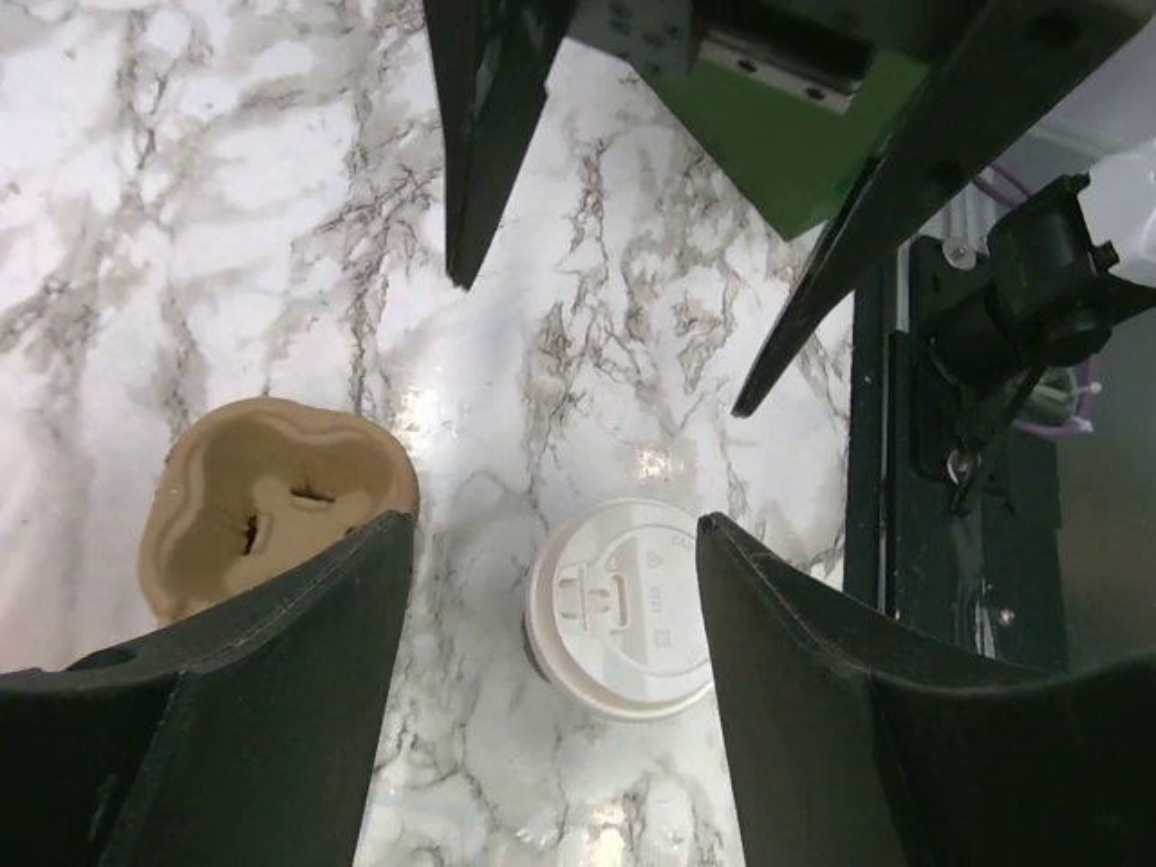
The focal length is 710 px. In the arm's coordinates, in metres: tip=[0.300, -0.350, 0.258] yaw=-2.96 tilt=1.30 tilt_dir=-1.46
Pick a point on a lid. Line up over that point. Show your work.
Lid: at (616, 578)
Going straight down, the gripper lands at: (466, 662)
Error right in the image ≈ 0.047 m
Error up in the image ≈ 0.019 m
Image right, in the arm's axes = (cos(yaw), sin(yaw)) = (cos(-2.96), sin(-2.96)) = (-0.984, -0.181)
Image up, in the arm's axes = (-sin(yaw), cos(yaw)) = (0.181, -0.984)
Move = error right * image right + error up * image up = 0.047 * (-0.984, -0.181) + 0.019 * (0.181, -0.984) = (-0.043, -0.027) m
Goal = tip + move = (0.300, -0.350) + (-0.043, -0.027) = (0.257, -0.377) m
Distance to move = sqrt((-0.043)^2 + (-0.027)^2) = 0.051 m
Already lined up (within 0.02 m)? 0.051 >= 0.02, so no
